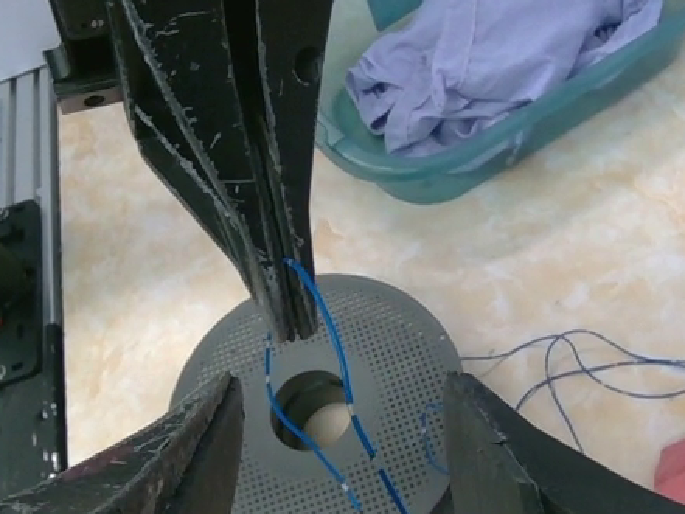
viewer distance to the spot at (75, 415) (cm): 54.6
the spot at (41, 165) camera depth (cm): 71.9
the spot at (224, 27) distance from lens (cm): 15.0
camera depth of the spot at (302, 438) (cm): 43.2
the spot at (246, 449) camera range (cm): 42.1
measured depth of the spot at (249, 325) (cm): 47.1
